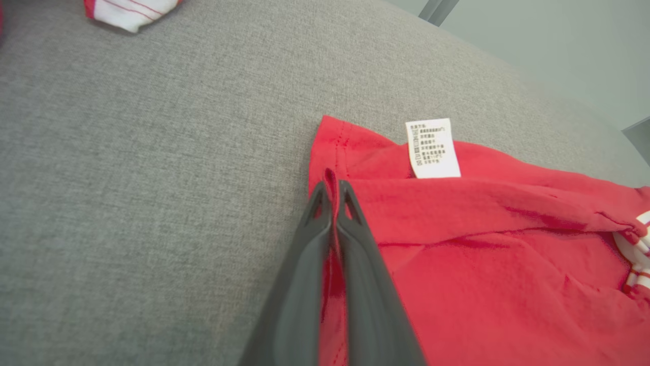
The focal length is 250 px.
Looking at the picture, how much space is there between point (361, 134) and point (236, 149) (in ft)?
0.23

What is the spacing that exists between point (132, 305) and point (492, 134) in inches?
10.42

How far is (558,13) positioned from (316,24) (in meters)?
0.76

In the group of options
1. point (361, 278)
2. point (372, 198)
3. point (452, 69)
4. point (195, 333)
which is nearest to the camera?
point (361, 278)

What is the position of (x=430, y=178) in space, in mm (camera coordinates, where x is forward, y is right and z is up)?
(133, 57, -2)

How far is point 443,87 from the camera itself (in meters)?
0.22

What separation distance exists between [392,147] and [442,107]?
0.10 meters

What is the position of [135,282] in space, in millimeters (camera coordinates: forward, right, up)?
(91, -71, -41)

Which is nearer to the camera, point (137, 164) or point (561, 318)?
point (137, 164)

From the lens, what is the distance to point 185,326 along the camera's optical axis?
9.1 cm

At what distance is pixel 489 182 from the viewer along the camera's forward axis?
14.2cm

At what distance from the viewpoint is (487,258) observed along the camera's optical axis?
143 mm

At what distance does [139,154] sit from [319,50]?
13.7cm

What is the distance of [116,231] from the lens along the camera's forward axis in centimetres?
9.5

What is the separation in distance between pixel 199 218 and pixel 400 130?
0.14 meters

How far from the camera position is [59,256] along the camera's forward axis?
0.09m

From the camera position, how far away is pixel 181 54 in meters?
0.14

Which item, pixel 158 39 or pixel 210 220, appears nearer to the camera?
pixel 210 220

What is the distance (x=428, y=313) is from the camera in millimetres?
119

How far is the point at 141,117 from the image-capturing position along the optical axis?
0.12 meters

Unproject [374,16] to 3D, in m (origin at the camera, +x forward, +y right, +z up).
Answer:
(0.252, 0.052, 0.161)

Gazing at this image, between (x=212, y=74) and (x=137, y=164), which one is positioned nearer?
(x=137, y=164)

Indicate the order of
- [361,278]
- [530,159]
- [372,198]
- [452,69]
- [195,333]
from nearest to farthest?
[361,278]
[195,333]
[372,198]
[530,159]
[452,69]
